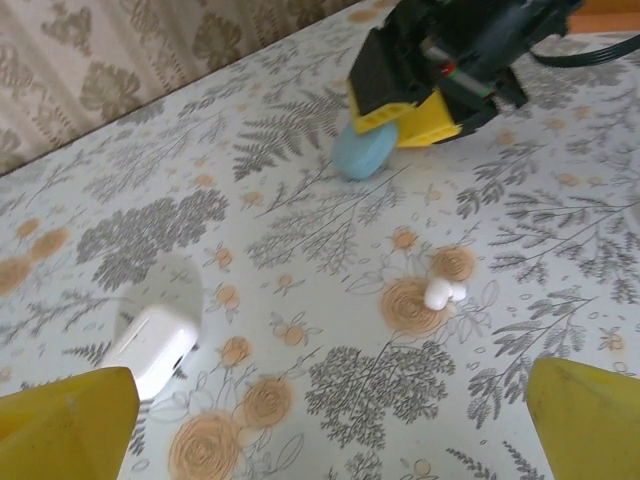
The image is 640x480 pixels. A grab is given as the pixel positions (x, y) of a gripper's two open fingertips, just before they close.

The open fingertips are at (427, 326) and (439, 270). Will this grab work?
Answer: Yes

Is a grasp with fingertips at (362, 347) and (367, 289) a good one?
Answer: No

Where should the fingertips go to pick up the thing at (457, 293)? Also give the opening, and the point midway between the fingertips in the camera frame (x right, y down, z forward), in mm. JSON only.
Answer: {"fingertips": [[435, 321], [448, 276]], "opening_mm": 34, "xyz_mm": [75, 36, 245]}

